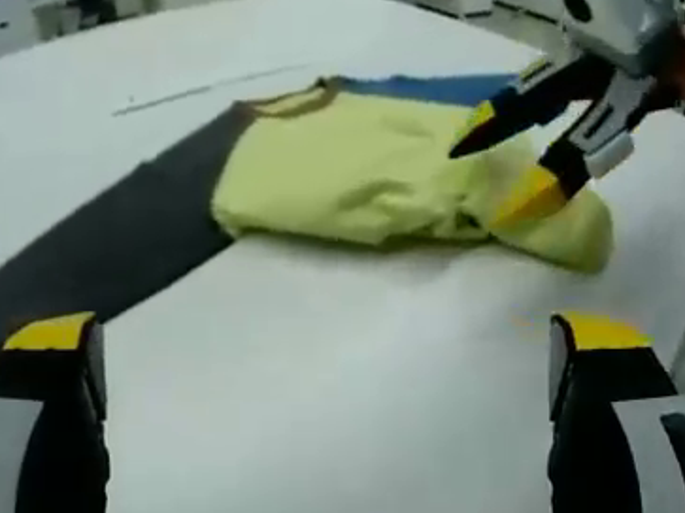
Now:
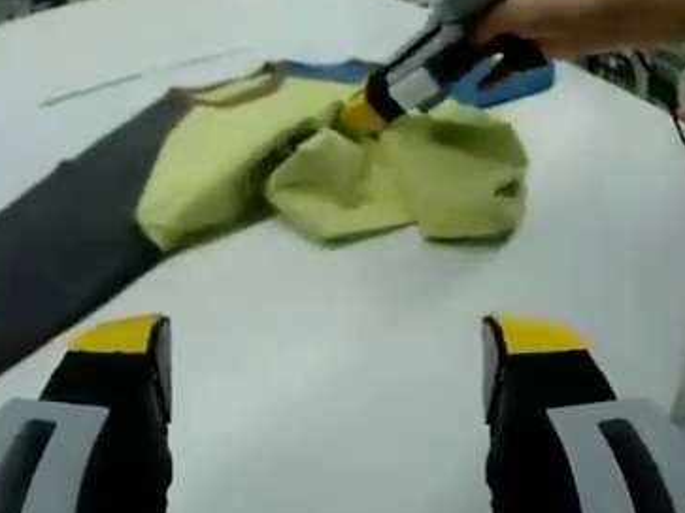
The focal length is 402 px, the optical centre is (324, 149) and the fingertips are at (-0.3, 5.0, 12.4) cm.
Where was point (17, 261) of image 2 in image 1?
[105, 246]
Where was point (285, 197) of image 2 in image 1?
[344, 198]
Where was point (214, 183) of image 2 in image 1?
[284, 186]
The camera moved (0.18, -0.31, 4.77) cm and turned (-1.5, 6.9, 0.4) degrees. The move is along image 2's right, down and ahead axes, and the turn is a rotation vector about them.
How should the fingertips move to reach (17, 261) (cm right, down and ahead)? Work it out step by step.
In image 1: (105, 246)
Lens distortion: too large to triangulate
Depth by eye ~ 19.3 cm
Right of the camera ~ -19.5 cm
Down from the camera ~ 7.1 cm
Offset = (right, down, depth) - fingertips = (-19.5, 7.1, 19.3) - (-0.3, 5.0, 12.4) = (-19.2, 2.1, 6.9) cm
Between the fingers? no
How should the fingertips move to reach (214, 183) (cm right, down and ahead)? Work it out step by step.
In image 1: (284, 186)
Lens distortion: too large to triangulate
Depth by eye ~ 24.0 cm
Right of the camera ~ -6.8 cm
Down from the camera ~ 2.1 cm
Offset = (right, down, depth) - fingertips = (-6.8, 2.1, 24.0) - (-0.3, 5.0, 12.4) = (-6.5, -2.9, 11.6) cm
Between the fingers? no
